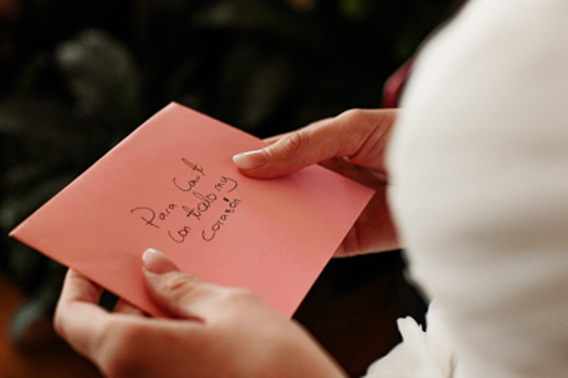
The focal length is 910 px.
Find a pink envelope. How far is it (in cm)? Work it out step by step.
Position in the image: (195, 214)
Edges: (14, 229), (355, 220)
Size in the image = sqrt((355 - 14)**2 + (229 - 220)**2) = 341 px
Real size ~ 15.5 cm
Distance from the camera = focal length * real size / size in the image = 910 * 15.5 / 341 = 41.4 cm
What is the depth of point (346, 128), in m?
0.444
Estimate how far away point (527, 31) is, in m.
0.262
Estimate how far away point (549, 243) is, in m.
0.273
